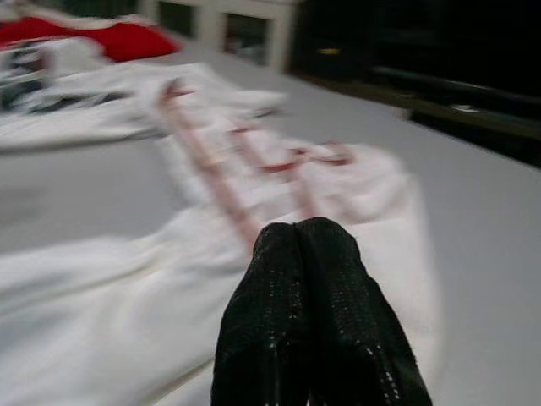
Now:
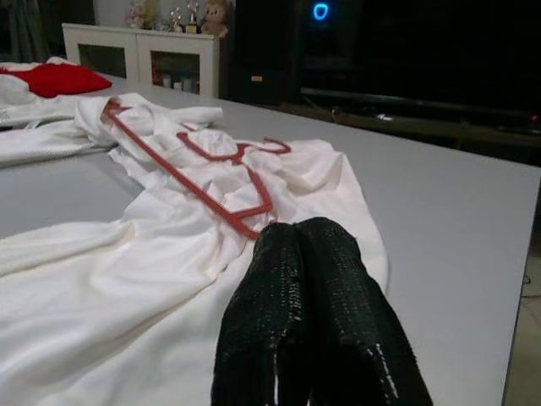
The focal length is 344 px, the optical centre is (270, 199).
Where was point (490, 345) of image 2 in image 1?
out of view
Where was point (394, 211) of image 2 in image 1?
[464, 260]
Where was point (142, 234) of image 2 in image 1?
[173, 266]
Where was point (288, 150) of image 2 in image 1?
[348, 161]
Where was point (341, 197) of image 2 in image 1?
[402, 235]
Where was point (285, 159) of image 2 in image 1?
[342, 173]
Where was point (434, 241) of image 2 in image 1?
[510, 316]
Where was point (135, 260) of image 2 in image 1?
[160, 302]
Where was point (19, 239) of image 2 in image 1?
[51, 255]
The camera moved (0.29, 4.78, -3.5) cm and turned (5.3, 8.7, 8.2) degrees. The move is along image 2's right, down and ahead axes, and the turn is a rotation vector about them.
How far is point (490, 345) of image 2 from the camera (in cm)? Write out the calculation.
Same point in image 1: out of view, so can't triangulate
Depth by eye ≈ 18.9 cm
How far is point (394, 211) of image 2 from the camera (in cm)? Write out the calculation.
Same point in image 1: (464, 260)
Lens distortion: small
Without the rotation = (464, 260) rotated by (-5.3, -8.7, -8.2) degrees = (411, 264)
Shift in y = 264 - 211 = 53 px
Pixels from centre = 264 - 199 = 65 px
Depth = (focal length × move down - pixels from centre × move ahead) / shift = (344 × 4.78 - 65 × (-3.5)) / 53 = (1644.32 - (-227.5)) / 53 = 1871.82 / 53 = 35.3 cm
